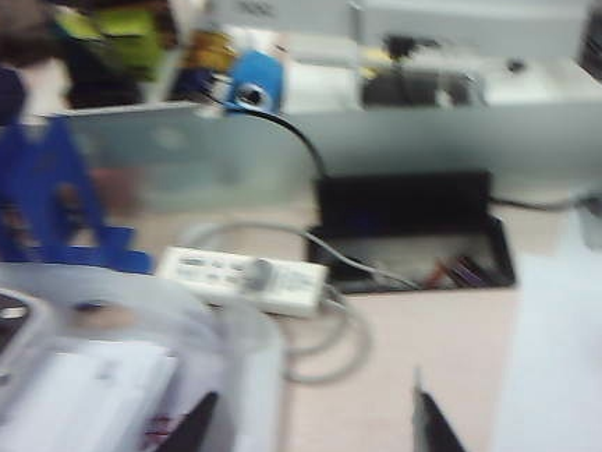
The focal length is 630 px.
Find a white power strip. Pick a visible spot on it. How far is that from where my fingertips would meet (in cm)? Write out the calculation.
Where the fingertips would meet: pixel (318, 400), depth ~ 9.5 cm
White power strip: pixel (282, 288), depth ~ 72.2 cm
Forward = object depth - fingertip depth = 72.2 - 9.5 = 62.7 cm
Right of the fingertips ~ -10.2 cm
Down from the fingertips ~ 12.3 cm
Distance = sqrt(forward**2 + right**2 + down**2) = sqrt(62.7**2 + (-10.2)**2 + 12.3**2) = 64.7 cm
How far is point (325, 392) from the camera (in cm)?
67.4
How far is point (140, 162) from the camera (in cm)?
80.4
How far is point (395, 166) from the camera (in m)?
0.825
